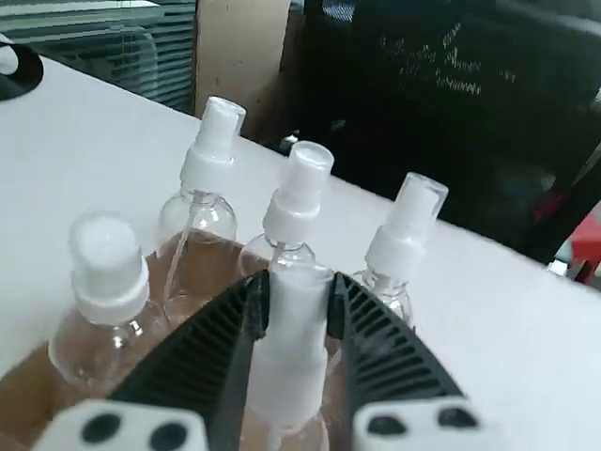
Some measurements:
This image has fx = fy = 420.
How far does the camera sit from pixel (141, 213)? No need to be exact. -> 33 centimeters
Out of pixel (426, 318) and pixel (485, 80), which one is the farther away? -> pixel (485, 80)
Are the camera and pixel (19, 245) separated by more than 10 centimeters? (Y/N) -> Y
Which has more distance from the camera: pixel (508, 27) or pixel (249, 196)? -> pixel (508, 27)
